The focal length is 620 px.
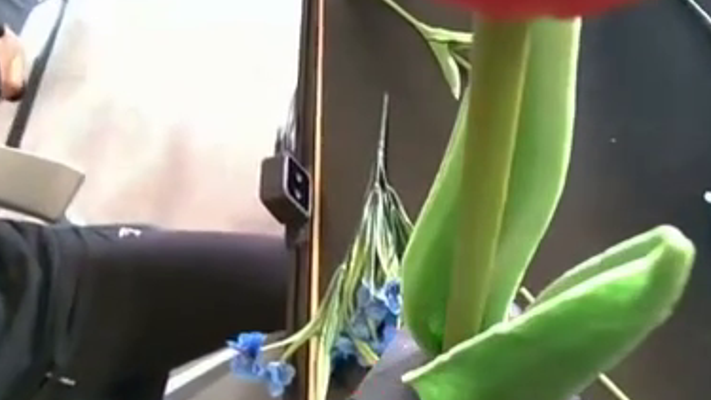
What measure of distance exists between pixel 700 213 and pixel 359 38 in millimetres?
387

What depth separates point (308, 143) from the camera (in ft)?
1.998

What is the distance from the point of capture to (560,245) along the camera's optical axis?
46.3 cm

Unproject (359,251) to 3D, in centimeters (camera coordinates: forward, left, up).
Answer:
(49.0, -0.4, -4.1)

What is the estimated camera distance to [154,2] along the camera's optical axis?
2518 mm

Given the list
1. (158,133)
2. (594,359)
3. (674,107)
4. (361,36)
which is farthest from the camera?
(158,133)

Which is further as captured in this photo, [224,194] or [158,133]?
[158,133]

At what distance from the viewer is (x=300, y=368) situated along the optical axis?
457mm

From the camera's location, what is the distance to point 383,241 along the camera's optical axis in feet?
1.602

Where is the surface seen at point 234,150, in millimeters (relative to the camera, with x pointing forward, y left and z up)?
(1893, 360, 145)

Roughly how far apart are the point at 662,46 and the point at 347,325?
1.189 ft

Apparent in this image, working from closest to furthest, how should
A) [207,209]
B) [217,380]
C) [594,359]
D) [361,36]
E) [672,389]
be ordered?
[594,359]
[672,389]
[361,36]
[217,380]
[207,209]

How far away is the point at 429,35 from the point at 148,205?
57.79 inches

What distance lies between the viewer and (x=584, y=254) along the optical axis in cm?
45.0

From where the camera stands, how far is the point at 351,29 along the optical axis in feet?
2.243

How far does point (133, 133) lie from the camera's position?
2.122 meters

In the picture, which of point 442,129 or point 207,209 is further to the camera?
point 207,209

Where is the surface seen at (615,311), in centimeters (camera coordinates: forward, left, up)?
(7.0, -3.1, -1.3)

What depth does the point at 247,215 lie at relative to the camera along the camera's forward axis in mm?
1734

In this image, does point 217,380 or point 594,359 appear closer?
point 594,359

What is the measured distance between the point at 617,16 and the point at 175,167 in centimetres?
160.1

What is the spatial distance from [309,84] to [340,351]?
314 mm

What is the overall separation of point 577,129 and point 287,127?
0.268m
